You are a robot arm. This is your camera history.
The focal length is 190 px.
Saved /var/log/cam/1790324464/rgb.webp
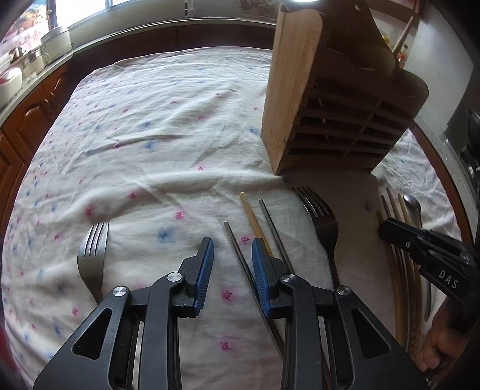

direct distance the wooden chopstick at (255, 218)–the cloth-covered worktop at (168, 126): 13.7 centimetres
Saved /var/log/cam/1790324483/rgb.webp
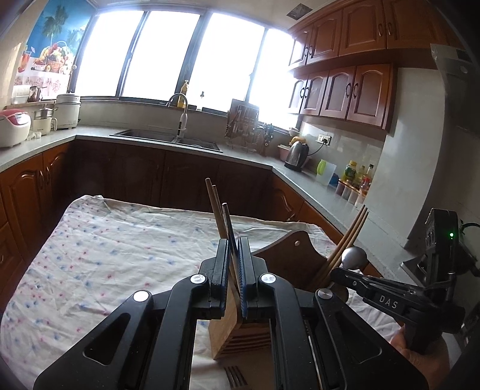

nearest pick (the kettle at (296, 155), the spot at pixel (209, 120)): The kettle at (296, 155)
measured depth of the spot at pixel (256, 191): 128.9 centimetres
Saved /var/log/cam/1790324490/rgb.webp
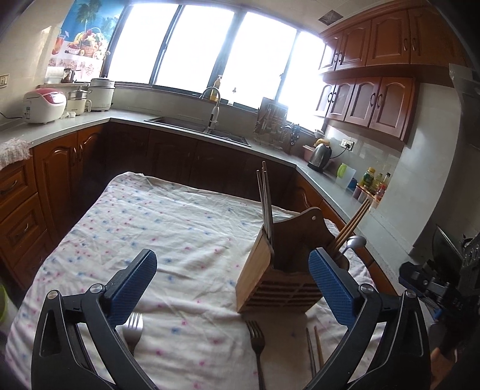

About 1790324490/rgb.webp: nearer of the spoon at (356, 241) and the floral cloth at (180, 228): The spoon
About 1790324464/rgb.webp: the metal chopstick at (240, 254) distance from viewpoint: 12.3 centimetres
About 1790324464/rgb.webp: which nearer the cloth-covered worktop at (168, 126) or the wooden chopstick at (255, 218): The wooden chopstick
